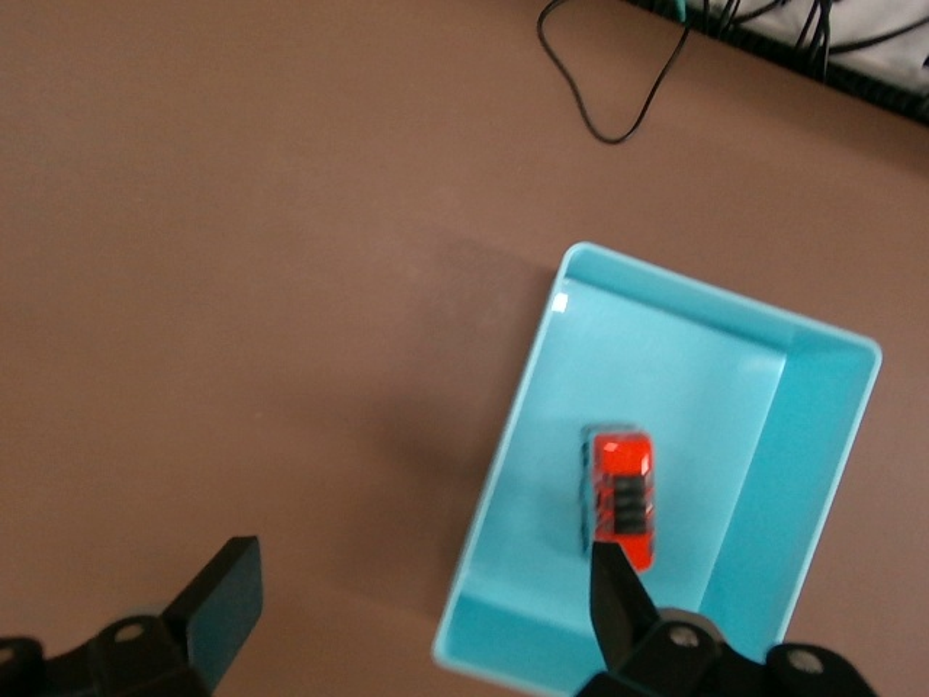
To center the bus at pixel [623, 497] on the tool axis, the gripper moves 13.7 cm right and 8.9 cm down.
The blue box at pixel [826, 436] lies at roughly 42.6 cm from the camera.
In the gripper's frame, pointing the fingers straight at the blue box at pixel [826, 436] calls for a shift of 28.7 cm right and 3.6 cm down.
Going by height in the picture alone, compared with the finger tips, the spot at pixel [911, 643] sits lower.
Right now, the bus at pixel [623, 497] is 31.7 cm from the gripper tips.
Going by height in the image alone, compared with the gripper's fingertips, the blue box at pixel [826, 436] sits higher.
